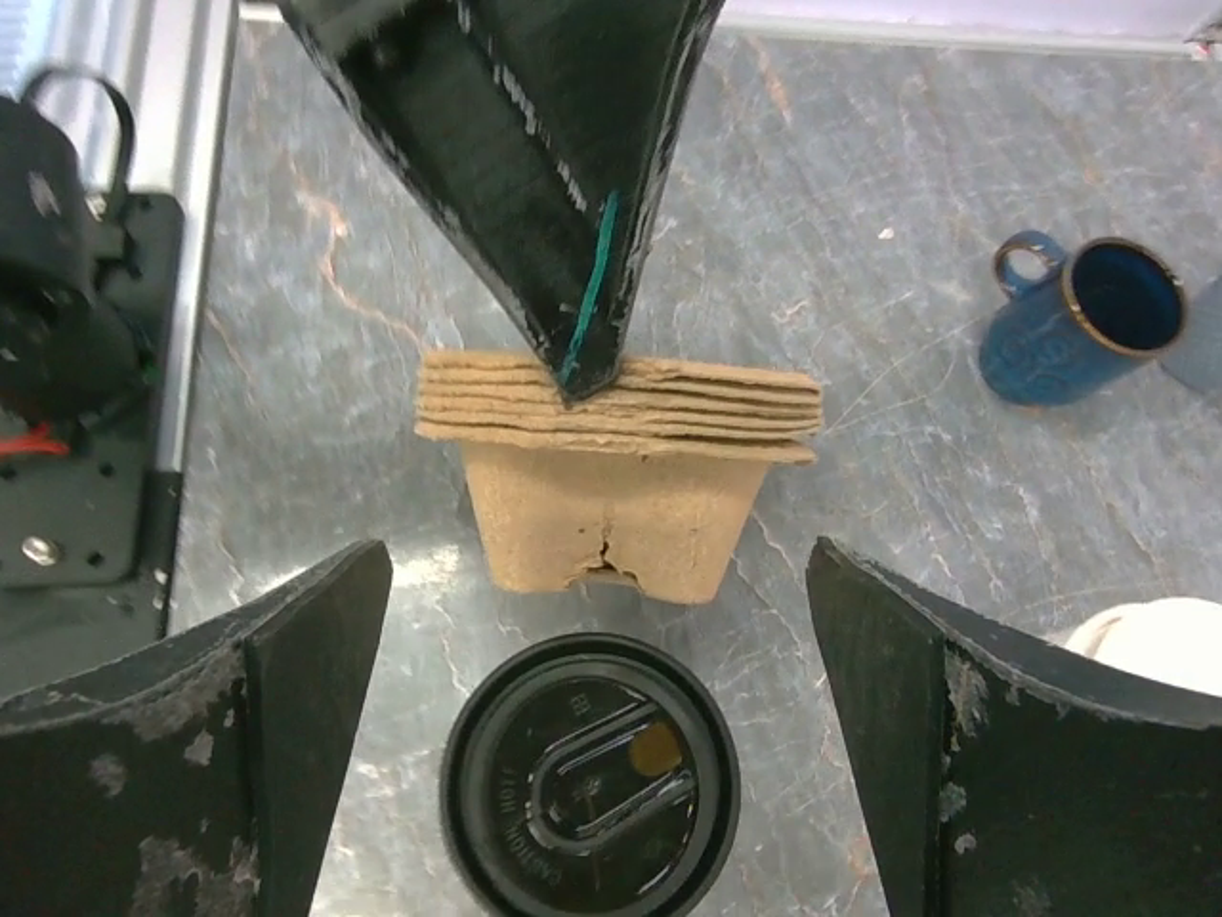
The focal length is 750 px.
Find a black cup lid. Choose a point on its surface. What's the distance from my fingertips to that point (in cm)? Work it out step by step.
Where the fingertips would meet: at (597, 564), depth ≈ 14.9 cm
Black cup lid: at (592, 765), depth ≈ 21.4 cm
Forward = object depth - fingertip depth = 21.4 - 14.9 = 6.5 cm
Right of the fingertips ≈ -0.2 cm
Down from the fingertips ≈ 6.7 cm
Distance = √(forward² + right² + down²) = √(6.5² + (-0.2)² + 6.7²) = 9.3 cm
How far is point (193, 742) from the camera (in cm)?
8.1
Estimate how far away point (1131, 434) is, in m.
0.419
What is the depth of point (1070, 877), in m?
0.070
